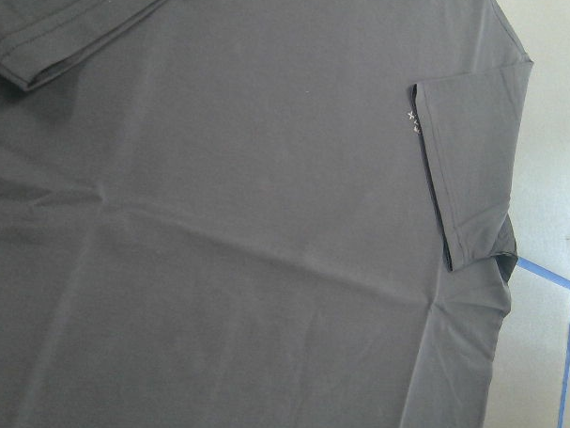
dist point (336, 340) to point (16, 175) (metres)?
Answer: Close to 0.239 m.
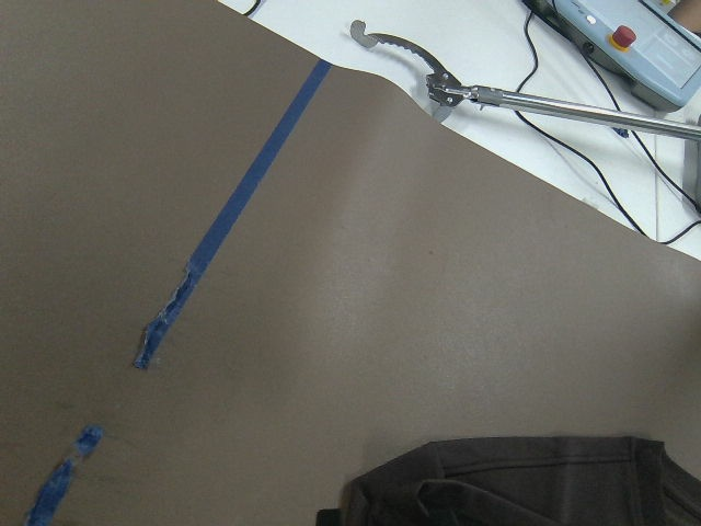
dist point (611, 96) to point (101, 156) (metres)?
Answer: Close to 0.662 m.
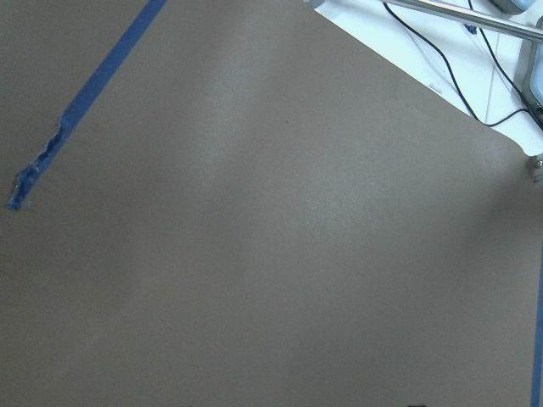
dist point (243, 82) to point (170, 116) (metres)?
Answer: Close to 0.064 m.
